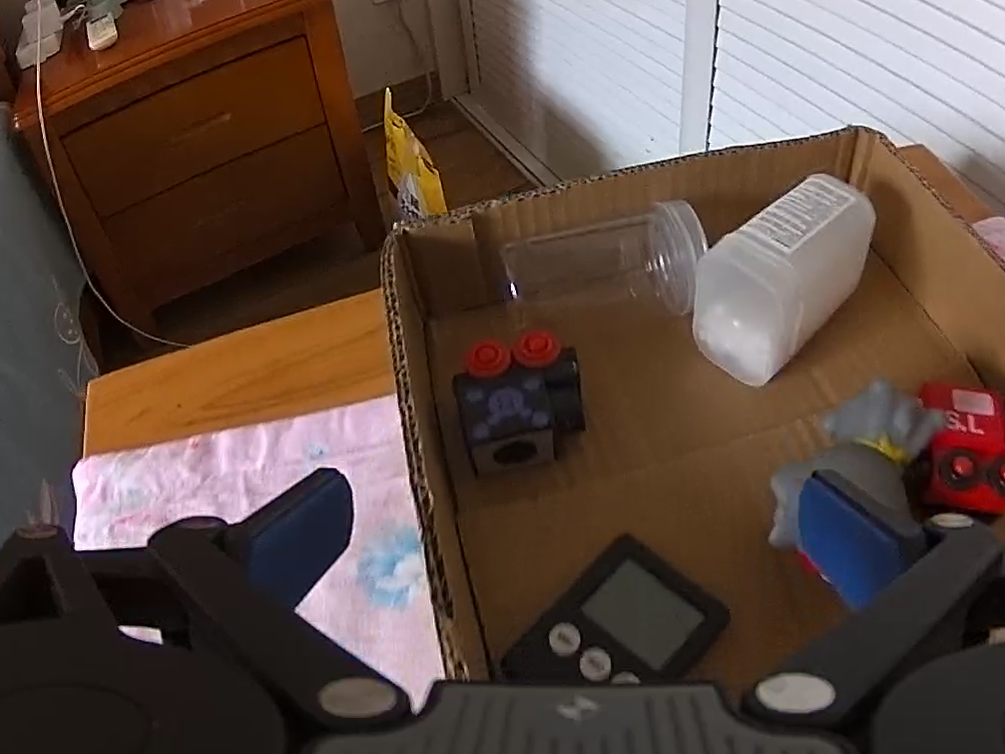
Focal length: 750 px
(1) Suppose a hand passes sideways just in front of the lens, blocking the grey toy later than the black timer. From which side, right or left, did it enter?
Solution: Left
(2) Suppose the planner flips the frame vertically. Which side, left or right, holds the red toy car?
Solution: Right
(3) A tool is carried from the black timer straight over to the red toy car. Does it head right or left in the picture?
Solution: Right
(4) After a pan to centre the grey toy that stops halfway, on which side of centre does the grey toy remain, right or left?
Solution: Right
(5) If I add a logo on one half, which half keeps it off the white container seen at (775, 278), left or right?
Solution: Left
